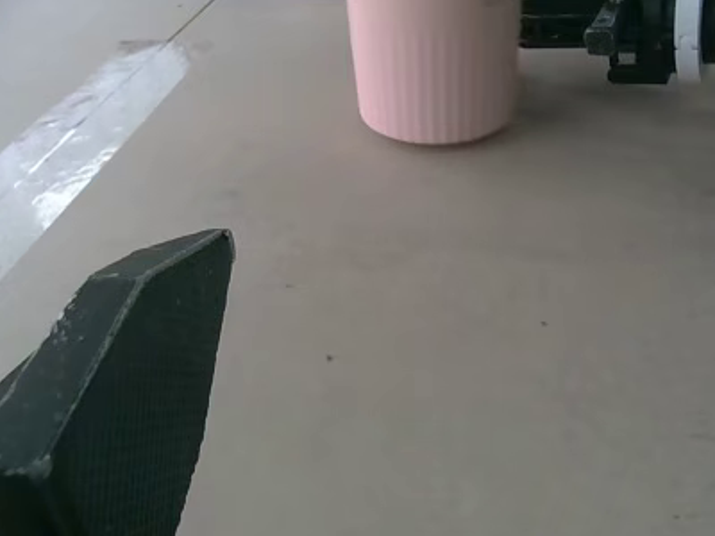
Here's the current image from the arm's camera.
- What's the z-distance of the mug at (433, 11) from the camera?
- roughly 27.4 cm
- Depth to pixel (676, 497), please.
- roughly 18.2 cm
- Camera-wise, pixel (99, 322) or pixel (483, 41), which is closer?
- pixel (99, 322)
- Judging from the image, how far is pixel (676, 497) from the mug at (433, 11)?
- roughly 19.4 cm
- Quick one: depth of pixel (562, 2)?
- roughly 30.4 cm
